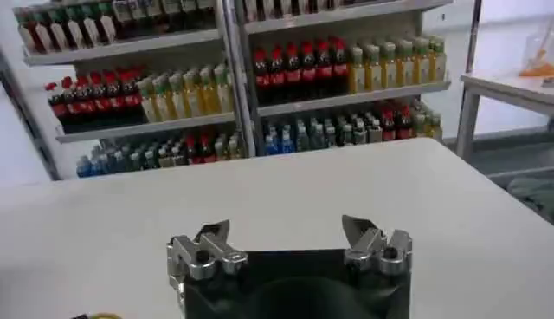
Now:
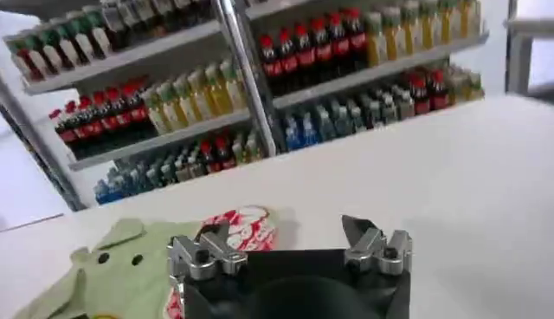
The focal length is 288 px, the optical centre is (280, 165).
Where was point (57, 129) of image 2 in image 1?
[50, 101]
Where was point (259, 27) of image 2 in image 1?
[255, 41]
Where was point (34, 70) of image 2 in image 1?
[37, 43]
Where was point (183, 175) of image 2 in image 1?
[164, 163]
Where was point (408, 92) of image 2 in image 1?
[378, 120]
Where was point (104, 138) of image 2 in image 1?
[95, 117]
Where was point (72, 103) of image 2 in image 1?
[68, 79]
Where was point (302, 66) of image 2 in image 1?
[288, 82]
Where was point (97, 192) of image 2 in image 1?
[79, 167]
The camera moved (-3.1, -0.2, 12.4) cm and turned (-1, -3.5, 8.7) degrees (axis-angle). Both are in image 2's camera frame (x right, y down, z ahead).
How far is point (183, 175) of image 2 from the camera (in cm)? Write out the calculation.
Same point in image 1: (164, 163)
Lens distortion: small
Without the rotation = (164, 163) rotated by (1, 3.5, -8.7) degrees = (185, 174)
Parallax in x = 185 − 183 = 2 px, too small to triangulate
Depth ≈ 134.5 cm
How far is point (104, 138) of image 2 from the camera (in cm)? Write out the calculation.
Same point in image 1: (95, 117)
Lens distortion: small
Without the rotation = (95, 117) rotated by (1, 3.5, -8.7) degrees = (113, 140)
Parallax in x = 113 − 104 = 9 px, too small to triangulate
Depth ≈ 129.4 cm
